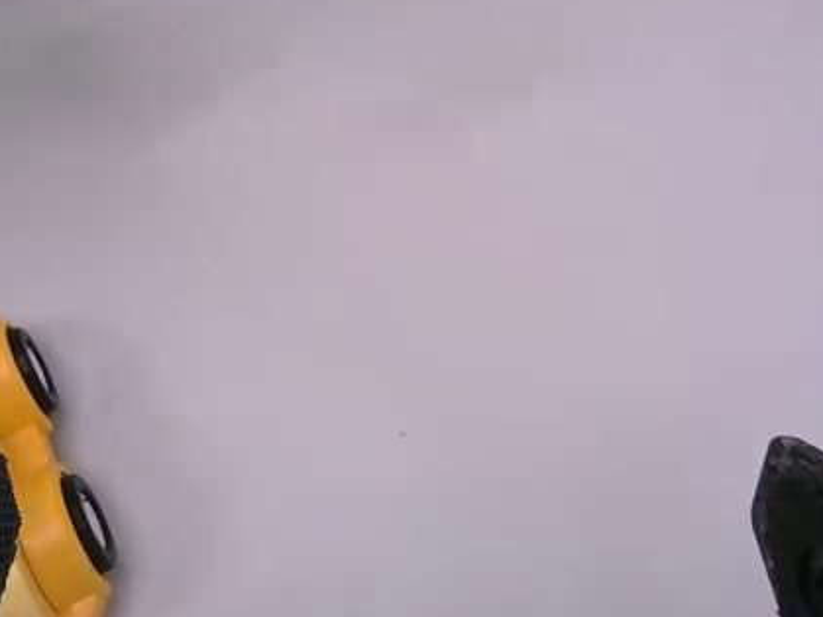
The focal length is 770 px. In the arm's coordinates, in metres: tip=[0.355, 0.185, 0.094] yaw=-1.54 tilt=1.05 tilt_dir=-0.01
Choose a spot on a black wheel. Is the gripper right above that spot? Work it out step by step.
Black wheel: at (85, 509)
Where the gripper would land: (355, 614)
Error right in the picture ≈ -0.070 m
Error up in the picture ≈ 0.022 m
Picture right, in the arm's axes = (cos(yaw), sin(yaw)) = (cos(-1.54), sin(-1.54)) = (0.031, -1.000)
Picture up, in the arm's axes = (-sin(yaw), cos(yaw)) = (1.000, 0.031)
Move = error right × picture right + error up × picture up = -0.070 × (0.031, -1.000) + 0.022 × (1.000, 0.031) = (0.020, 0.071) m
Target = tip + move = (0.355, 0.185) + (0.020, 0.071) = (0.375, 0.256) m
Length of the move = √(0.020² + 0.071²) = 0.074 m
Lined up (within 0.02 m)? 0.074 ≥ 0.02, so no
